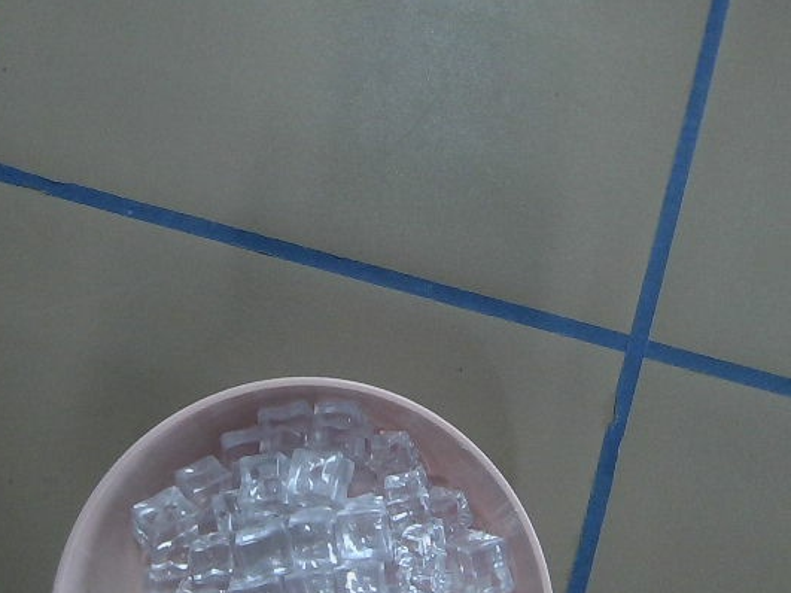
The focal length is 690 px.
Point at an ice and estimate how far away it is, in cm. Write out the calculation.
Pixel: (204, 479)
Endpoints: (183, 493), (221, 466)
Apparent span = √((221 − 183)² + (493 − 466)²) = 47 px
True span ≈ 2.2 cm
Depth = focal length × true span ÷ apparent span = 690 × 2.2 ÷ 47 = 32.3 cm
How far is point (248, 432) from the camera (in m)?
0.323
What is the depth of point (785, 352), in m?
0.380
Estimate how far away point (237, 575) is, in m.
0.319
